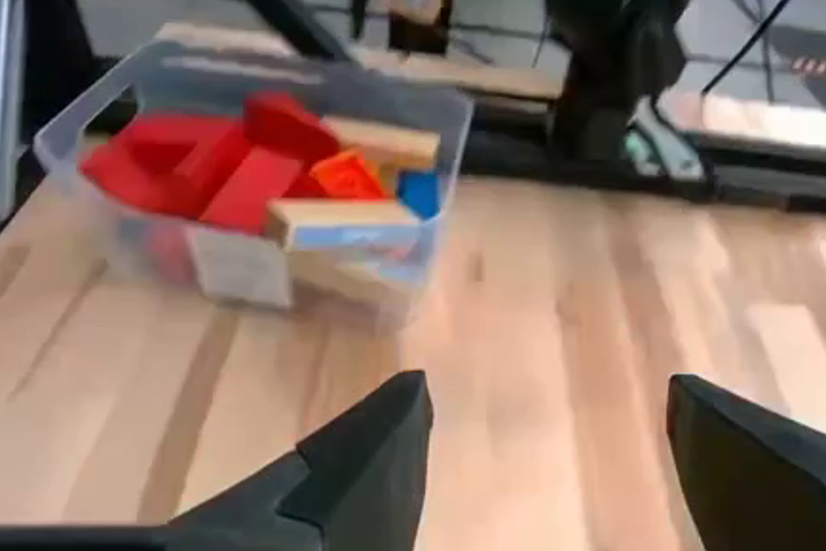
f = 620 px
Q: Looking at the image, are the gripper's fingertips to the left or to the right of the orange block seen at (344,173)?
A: right
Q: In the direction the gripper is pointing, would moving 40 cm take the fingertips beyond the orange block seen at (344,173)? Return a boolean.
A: true
